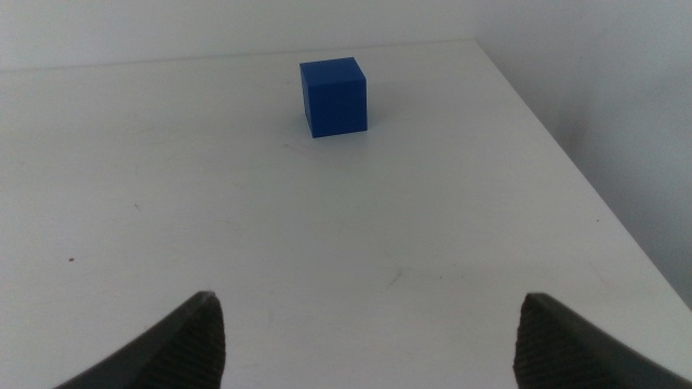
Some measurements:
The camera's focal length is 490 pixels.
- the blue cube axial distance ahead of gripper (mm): 328
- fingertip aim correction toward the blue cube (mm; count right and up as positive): (-18, 3)
